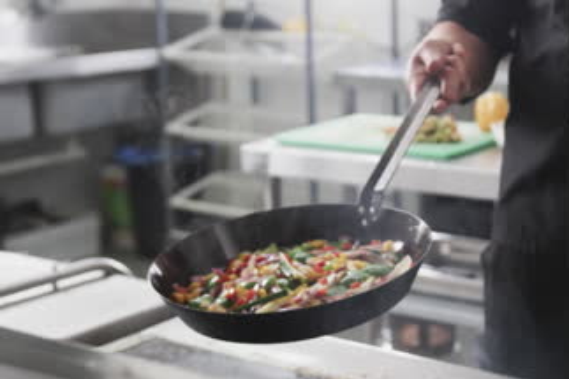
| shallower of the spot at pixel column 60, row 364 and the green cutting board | the spot at pixel column 60, row 364 |
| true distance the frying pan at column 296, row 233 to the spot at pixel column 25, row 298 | 41 centimeters |
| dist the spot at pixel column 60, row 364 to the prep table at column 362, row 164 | 125 centimeters |
